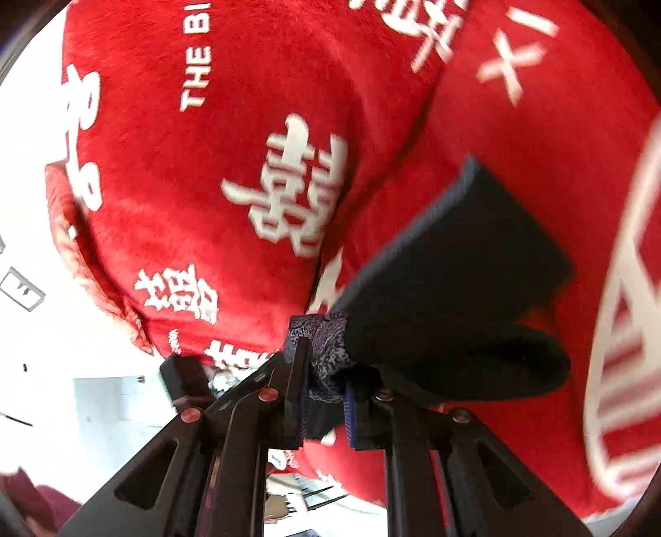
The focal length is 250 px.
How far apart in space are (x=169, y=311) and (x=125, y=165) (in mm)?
474

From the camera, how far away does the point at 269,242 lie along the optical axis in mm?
382

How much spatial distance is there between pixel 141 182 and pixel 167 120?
0.12 meters

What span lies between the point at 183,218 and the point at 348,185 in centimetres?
26.9

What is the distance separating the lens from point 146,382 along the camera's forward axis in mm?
2339

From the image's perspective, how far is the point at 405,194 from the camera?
0.898 ft

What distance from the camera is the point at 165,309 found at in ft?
2.04

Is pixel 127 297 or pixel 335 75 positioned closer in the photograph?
pixel 335 75

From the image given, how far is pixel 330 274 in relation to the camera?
402 mm

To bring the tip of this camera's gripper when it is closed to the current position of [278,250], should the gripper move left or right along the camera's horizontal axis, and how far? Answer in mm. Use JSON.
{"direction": "left", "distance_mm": 75}

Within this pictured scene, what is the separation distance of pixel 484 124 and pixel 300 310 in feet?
1.49

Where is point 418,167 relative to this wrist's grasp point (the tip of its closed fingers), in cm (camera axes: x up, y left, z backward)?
(16.4, -10.3, -12.3)

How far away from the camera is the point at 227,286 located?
19.32 inches

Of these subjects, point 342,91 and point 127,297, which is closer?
point 342,91

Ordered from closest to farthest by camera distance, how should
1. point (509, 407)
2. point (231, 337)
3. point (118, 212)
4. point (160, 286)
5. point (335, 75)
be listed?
1. point (509, 407)
2. point (335, 75)
3. point (118, 212)
4. point (160, 286)
5. point (231, 337)

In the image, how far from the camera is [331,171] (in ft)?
0.97

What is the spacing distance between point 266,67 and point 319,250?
278 millimetres

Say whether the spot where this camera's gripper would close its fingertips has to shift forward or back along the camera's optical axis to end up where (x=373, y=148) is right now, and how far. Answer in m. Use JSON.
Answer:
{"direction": "forward", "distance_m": 0.139}

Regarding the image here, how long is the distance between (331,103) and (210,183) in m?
0.20

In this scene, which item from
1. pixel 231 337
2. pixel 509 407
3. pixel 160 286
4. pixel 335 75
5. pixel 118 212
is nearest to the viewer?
pixel 509 407

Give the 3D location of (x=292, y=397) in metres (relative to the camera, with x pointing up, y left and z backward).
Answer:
(-0.038, 0.011, -0.076)

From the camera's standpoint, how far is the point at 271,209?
13.48 inches

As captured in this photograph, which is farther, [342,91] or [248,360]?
[248,360]

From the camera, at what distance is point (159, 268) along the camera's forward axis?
46.9 cm

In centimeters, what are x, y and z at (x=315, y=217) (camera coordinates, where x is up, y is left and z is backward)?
(8.7, 1.4, -34.6)

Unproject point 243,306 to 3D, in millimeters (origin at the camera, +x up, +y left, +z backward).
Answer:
(-57, 183, -541)

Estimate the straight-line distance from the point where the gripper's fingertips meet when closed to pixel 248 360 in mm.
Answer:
865
